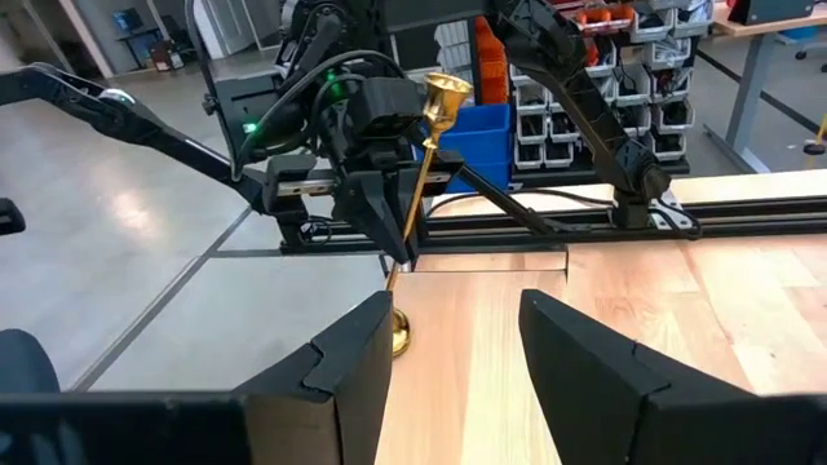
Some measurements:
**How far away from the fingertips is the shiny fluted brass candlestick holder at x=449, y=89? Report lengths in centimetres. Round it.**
22 cm.

